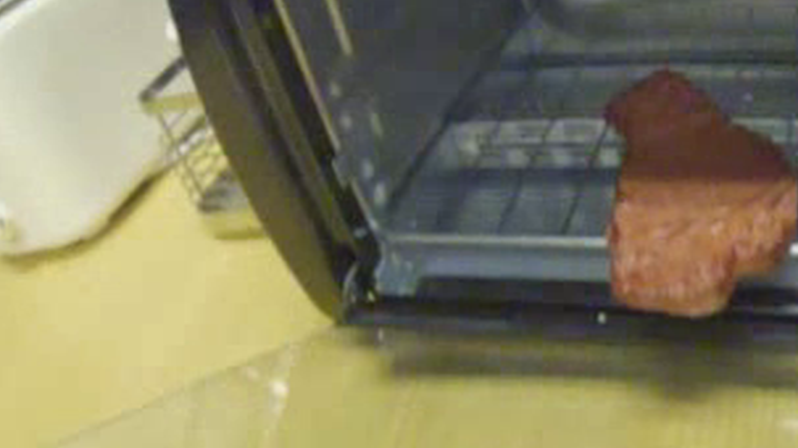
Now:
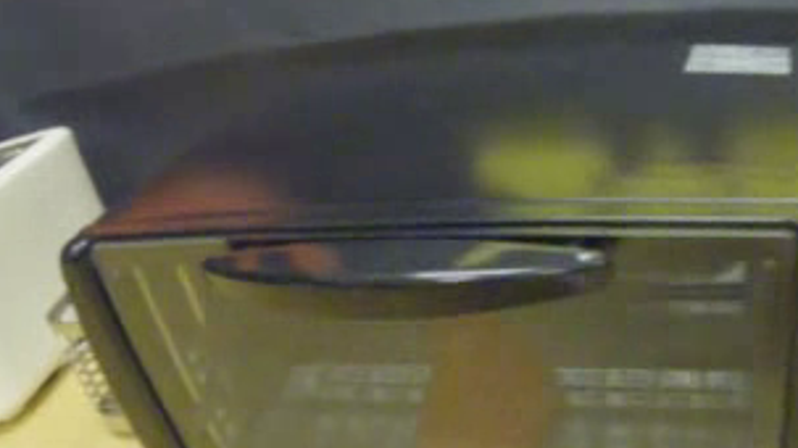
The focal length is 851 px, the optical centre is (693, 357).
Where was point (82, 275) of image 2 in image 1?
out of view
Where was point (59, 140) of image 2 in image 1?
out of view
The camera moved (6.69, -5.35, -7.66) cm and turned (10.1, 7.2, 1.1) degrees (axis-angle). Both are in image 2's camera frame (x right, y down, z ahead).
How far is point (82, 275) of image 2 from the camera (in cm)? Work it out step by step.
Match in image 1: out of view, so can't triangulate
Depth by eye ≈ 27.7 cm
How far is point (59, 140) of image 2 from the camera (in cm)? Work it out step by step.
Match in image 1: out of view, so can't triangulate
Depth by eye ≈ 48.7 cm
